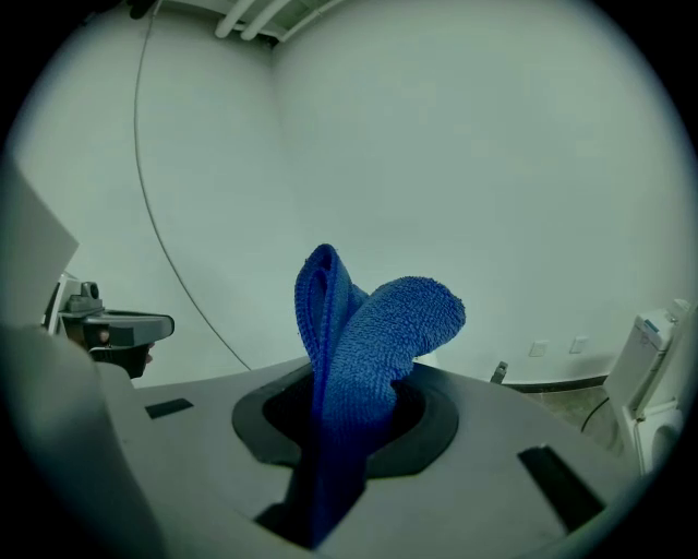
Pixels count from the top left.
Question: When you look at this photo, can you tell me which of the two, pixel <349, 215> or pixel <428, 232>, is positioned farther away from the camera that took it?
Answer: pixel <349, 215>

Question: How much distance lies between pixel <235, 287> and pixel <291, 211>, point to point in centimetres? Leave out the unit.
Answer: 56.6

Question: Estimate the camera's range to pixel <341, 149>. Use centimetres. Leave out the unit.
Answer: 74.0

